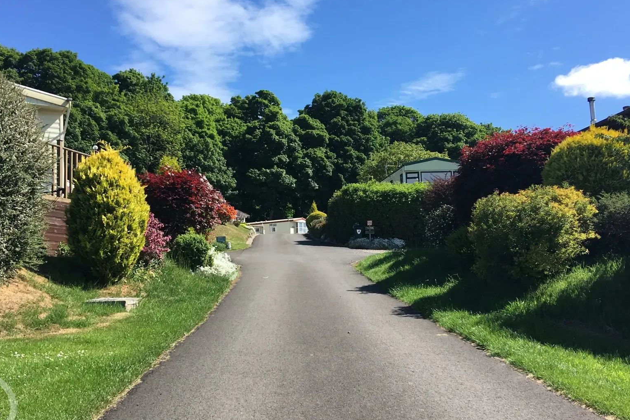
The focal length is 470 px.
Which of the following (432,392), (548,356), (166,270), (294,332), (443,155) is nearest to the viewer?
(432,392)

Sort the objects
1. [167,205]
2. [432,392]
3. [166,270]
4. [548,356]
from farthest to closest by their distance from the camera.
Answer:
[167,205], [166,270], [548,356], [432,392]

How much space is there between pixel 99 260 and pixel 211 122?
51.8 metres

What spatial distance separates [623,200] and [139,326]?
9.46 m

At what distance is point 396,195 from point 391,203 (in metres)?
0.56

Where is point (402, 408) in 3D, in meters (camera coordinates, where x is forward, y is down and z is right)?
(4.54, 1.90, 0.83)

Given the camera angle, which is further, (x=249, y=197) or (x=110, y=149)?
(x=249, y=197)

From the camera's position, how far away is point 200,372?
18.4 feet

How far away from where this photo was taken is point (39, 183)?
816 centimetres

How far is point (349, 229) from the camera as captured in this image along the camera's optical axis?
108ft

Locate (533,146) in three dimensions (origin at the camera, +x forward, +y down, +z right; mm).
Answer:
(13562, -1774, 6118)

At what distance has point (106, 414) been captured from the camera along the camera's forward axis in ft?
13.9

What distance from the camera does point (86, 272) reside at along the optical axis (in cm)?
1031

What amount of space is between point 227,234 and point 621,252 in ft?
101

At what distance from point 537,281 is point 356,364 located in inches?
197

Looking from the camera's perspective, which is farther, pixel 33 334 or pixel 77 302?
pixel 77 302

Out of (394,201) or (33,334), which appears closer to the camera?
(33,334)

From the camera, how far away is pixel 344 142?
63.5 meters

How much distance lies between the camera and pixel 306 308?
10.0m

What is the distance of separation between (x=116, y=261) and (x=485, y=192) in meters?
10.0

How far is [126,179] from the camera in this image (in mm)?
10172

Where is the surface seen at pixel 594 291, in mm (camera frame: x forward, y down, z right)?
(8220, 1381, 4732)

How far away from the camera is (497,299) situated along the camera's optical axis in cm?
939
